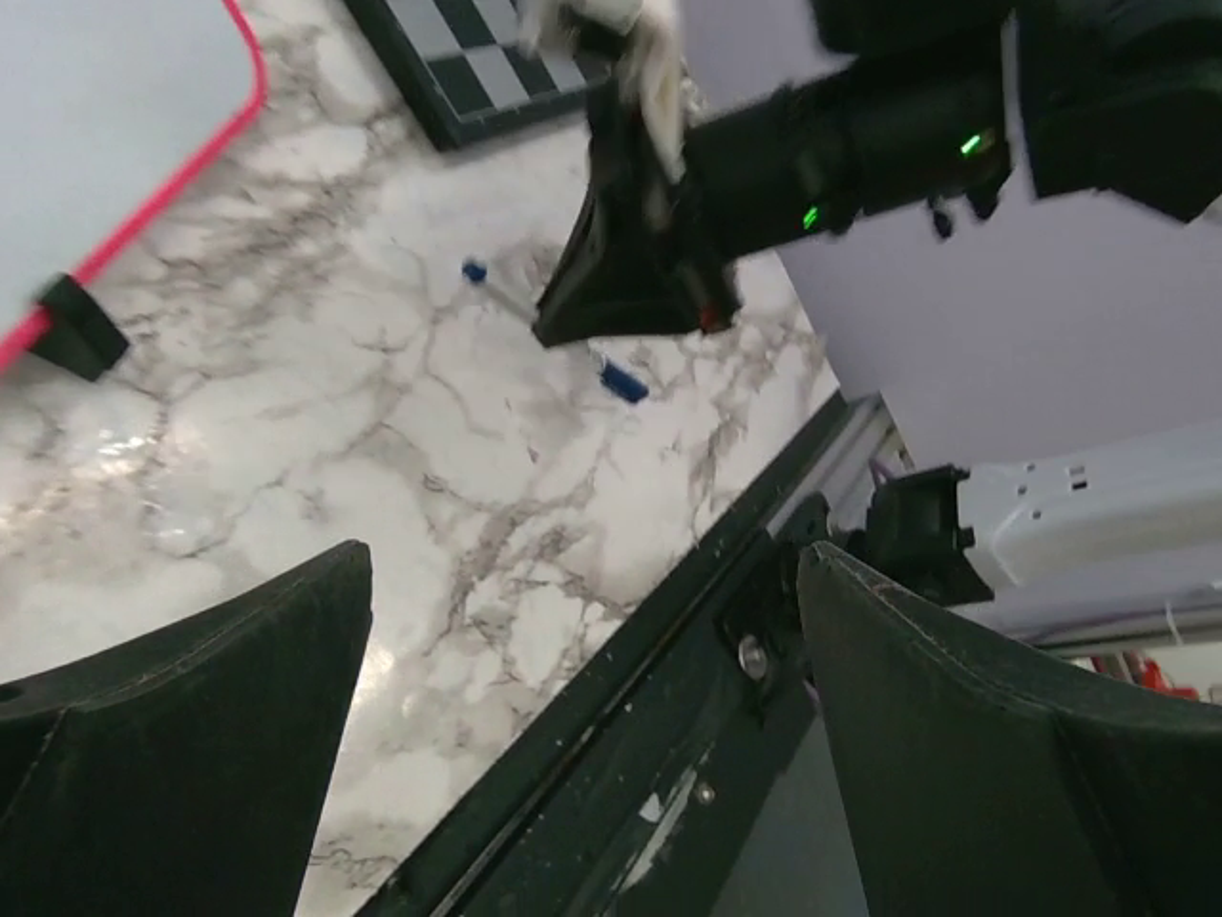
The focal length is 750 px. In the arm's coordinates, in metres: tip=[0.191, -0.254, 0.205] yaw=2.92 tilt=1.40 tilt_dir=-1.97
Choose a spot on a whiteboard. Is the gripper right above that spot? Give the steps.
Whiteboard: pixel (125, 94)
Where the gripper would land: (226, 678)
Offset right in the picture ≈ -0.092 m
Offset up in the picture ≈ 0.176 m
Picture right, in the arm's axes = (cos(yaw), sin(yaw)) = (cos(2.92), sin(2.92)) = (-0.976, 0.220)
Picture up, in the arm's axes = (-sin(yaw), cos(yaw)) = (-0.220, -0.976)
Move = offset right × picture right + offset up × picture up = -0.092 × (-0.976, 0.220) + 0.176 × (-0.220, -0.976) = (0.051, -0.192) m
Goal = tip + move = (0.191, -0.254) + (0.051, -0.192) = (0.242, -0.446) m
Distance to move = √(0.051² + (-0.192)²) = 0.199 m
Lined up (within 0.02 m)? 0.199 ≥ 0.02, so no
